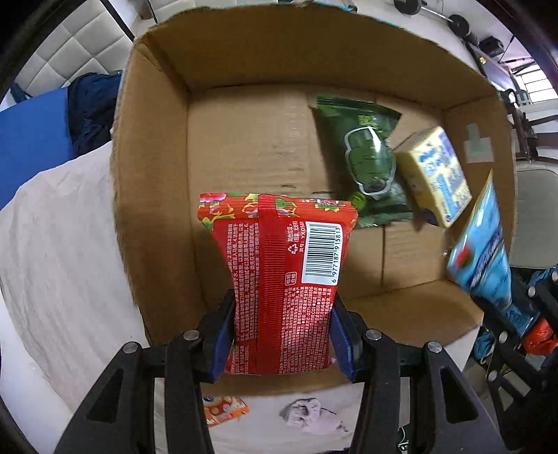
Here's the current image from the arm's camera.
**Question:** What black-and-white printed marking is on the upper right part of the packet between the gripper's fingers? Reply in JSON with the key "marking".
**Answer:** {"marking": "barcode"}

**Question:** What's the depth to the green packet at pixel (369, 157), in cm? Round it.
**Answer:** approx. 16 centimetres

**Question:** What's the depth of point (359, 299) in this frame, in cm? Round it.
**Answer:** approx. 22 centimetres

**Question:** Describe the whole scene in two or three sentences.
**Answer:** The camera looks down into an open cardboard box resting on a pale cloth, with a green packet and a small yellow, blue and white box inside. A black gripper holds a red packet over the box, while another black gripper at the right is near a blue and white package. Quilted white padding, blue items and what looks like gym equipment can be seen around the edges.

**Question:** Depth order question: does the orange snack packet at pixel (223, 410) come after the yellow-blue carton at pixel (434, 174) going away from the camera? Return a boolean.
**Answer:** true

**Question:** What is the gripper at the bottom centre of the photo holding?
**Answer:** It is holding a red packet with small white print on it.

